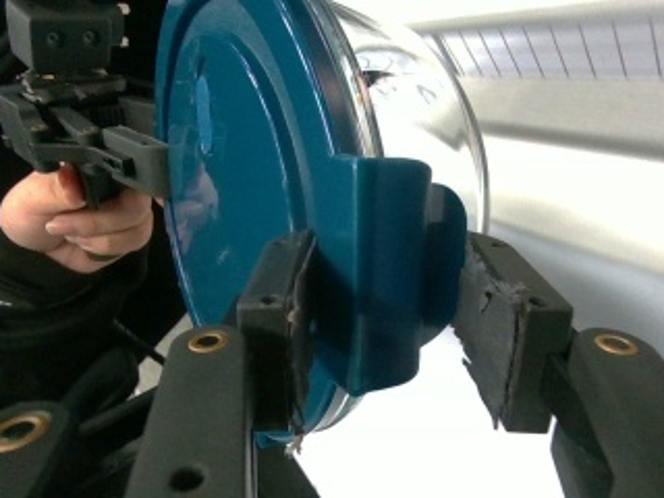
Has the point at column 405, row 247 got more than 16 centimetres of space between it and the camera?
=> No
Estimate the true distance between the point at column 521, row 469 and the point at column 335, row 150.
=> 25 centimetres
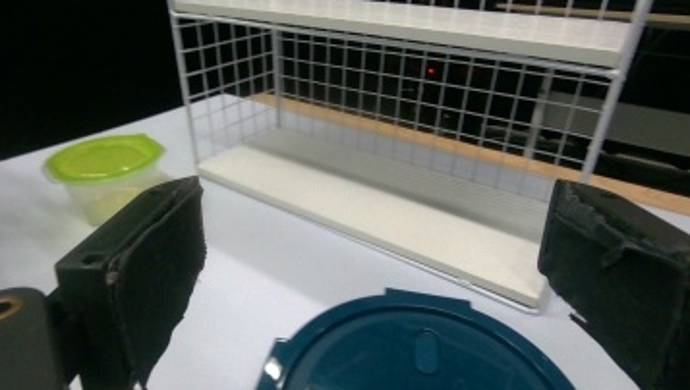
Has the point at column 609, row 371 got more than 10 centimetres of space between it and the camera?
=> Yes
Estimate the true distance between the point at column 609, row 371 and the point at column 596, row 53.
=> 21 centimetres
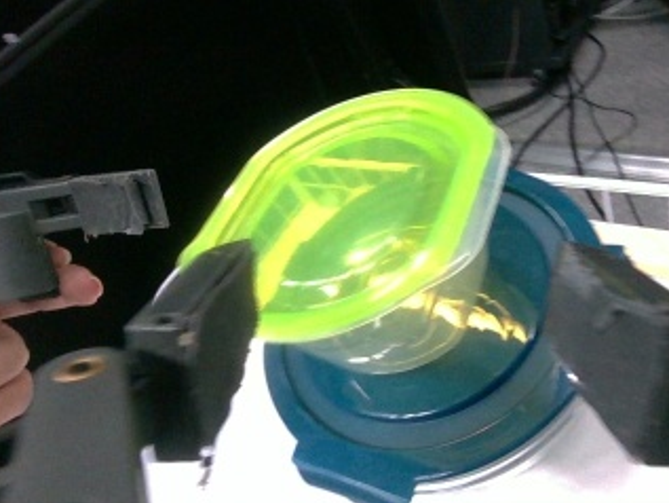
Has the point at column 526, row 362 got more than 30 centimetres of space between it and the camera?
=> No
Estimate the true distance between the point at column 169, row 457 and the point at column 629, row 322.
=> 8 centimetres
